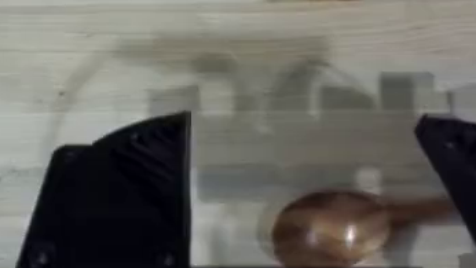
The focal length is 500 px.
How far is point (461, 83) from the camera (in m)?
0.420
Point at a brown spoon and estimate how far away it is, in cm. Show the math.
Position in the image: (336, 226)
Opposite edges: (363, 193), (363, 259)
Span in the image = 259 - 193 = 66 px
Actual span ≈ 5.2 cm
Distance = focal length * actual span / span in the image = 500 * 5.2 / 66 = 39.4 cm
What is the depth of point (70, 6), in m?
0.430
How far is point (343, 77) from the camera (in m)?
0.423
